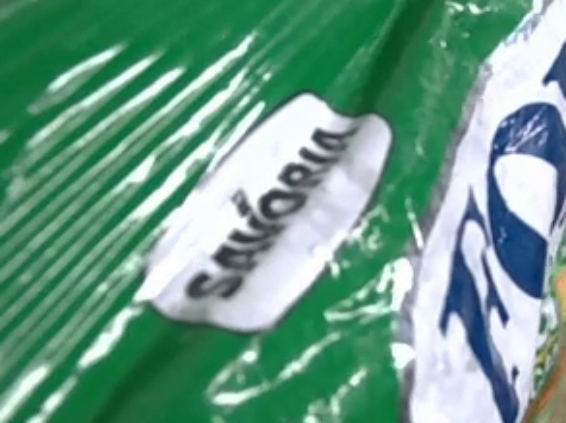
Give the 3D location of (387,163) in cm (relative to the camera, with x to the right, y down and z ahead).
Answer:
(0.9, -0.4, 6.6)

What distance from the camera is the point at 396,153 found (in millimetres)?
67

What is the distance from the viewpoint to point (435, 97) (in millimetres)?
71

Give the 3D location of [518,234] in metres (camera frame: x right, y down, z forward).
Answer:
(0.025, 0.002, 0.076)

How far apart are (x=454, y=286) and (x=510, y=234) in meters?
0.01

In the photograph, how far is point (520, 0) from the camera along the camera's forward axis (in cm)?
8.2

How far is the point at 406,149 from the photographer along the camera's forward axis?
2.64 inches

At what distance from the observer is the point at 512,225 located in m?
0.08

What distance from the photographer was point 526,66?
3.15 inches

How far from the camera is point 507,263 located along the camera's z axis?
7.4 cm

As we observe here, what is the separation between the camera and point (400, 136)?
0.07 meters

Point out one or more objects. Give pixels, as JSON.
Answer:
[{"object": "packet", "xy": [151, 273]}]
